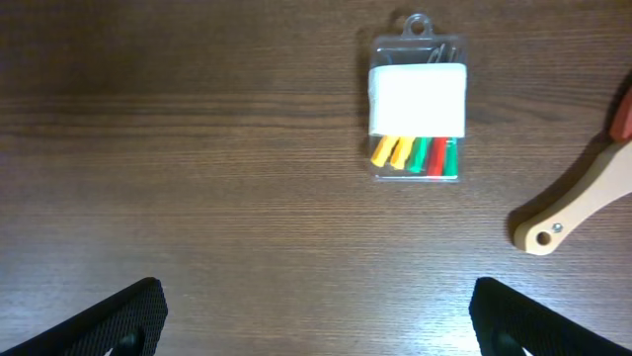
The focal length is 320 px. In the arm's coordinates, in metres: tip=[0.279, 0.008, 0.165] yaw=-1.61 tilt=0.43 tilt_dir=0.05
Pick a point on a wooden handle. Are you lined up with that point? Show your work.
Wooden handle: pixel (604, 184)
Where the gripper would land: (323, 217)
Gap right in the image ≈ 0.214 m
Gap up in the image ≈ 0.030 m
Image right, in the arm's axes = (cos(yaw), sin(yaw)) = (cos(-1.61), sin(-1.61)) = (-0.039, -0.999)
Image up, in the arm's axes = (-sin(yaw), cos(yaw)) = (0.999, -0.039)
Move = gap right × image right + gap up × image up = 0.214 × (-0.039, -0.999) + 0.030 × (0.999, -0.039) = (0.022, -0.215) m
Target = tip + move = (0.279, 0.008) + (0.022, -0.215) = (0.301, -0.207) m
Distance to move = √(0.022² + (-0.215)²) = 0.216 m
Lined up (within 0.02 m)? 0.216 ≥ 0.02, so no
